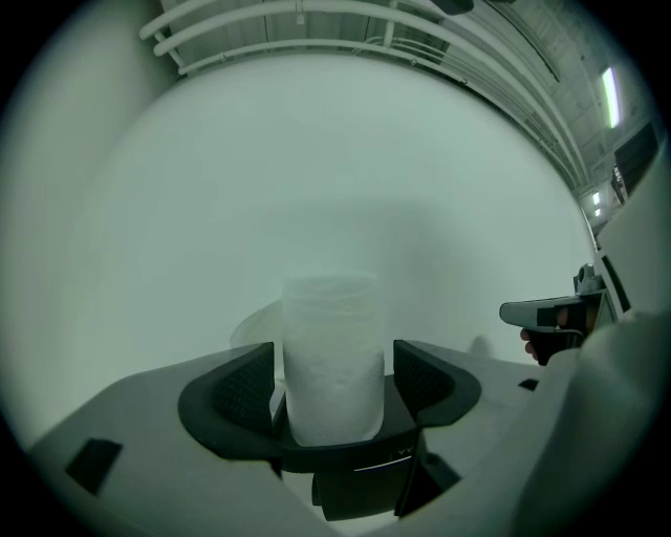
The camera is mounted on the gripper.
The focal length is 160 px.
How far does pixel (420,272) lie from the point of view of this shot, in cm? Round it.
18
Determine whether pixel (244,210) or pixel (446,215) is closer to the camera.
pixel (244,210)
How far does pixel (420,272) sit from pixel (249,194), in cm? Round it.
25
